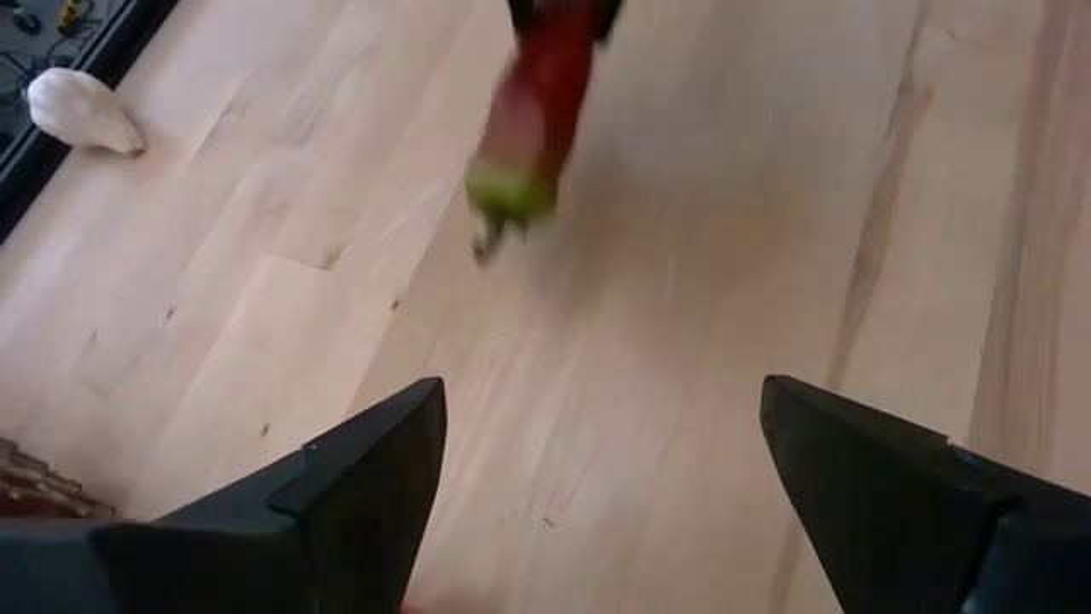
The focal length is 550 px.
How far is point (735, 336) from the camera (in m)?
0.222
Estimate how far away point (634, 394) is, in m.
0.223
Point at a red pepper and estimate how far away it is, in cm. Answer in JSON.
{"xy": [517, 164], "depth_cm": 19.2}
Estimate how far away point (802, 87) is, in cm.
25.7
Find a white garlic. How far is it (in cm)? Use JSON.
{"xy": [77, 113], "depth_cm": 34.0}
